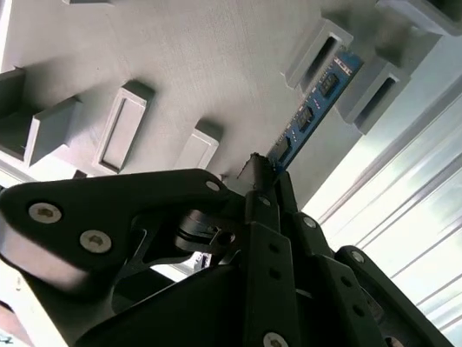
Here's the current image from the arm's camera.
Would the grey moulded holder tray at (133, 100) go between two walls 3.5cm apart?
Yes.
Along whichever side is longest, how long is the grey moulded holder tray at (133, 100) in centimeters?
6.1cm.
